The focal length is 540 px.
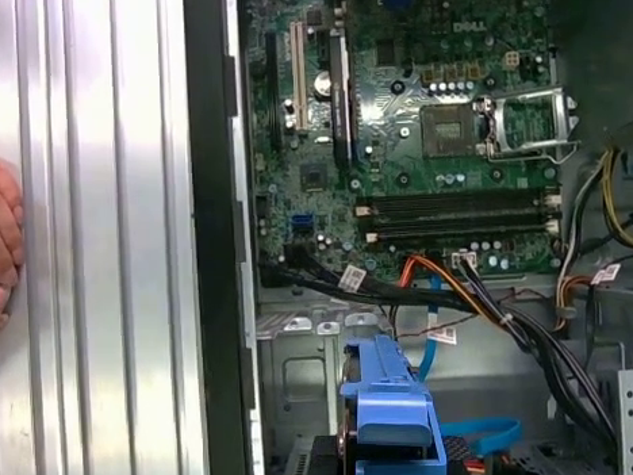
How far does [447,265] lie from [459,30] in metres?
0.19

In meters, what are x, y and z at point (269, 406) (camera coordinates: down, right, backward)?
(0.140, -0.038, -0.442)

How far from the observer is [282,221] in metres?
0.43

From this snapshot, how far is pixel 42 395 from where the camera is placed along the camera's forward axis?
0.46 metres

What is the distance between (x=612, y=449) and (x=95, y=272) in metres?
0.41

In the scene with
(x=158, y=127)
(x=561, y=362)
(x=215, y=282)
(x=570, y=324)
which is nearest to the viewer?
(x=215, y=282)

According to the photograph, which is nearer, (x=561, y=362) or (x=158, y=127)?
(x=561, y=362)

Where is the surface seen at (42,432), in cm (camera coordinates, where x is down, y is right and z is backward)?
(16.5, -23.1, -46.1)

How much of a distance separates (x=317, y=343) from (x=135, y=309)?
15.5cm

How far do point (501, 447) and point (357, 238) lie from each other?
204 mm

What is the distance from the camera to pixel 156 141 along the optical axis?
1.527ft

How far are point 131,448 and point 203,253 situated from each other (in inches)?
10.41

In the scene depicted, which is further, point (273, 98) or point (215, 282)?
point (273, 98)

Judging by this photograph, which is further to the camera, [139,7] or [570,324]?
[139,7]

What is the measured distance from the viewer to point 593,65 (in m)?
0.37

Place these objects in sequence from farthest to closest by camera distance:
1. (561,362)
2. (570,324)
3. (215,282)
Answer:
(570,324) > (561,362) > (215,282)

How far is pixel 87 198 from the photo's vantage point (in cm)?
46.7

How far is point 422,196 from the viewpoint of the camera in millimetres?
425

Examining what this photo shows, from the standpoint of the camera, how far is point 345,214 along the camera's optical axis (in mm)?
432

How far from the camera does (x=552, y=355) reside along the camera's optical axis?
1.120 feet

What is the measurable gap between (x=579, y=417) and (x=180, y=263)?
32.2cm

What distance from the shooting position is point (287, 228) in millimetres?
433

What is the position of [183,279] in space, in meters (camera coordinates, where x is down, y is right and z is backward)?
(0.035, -0.111, -0.457)
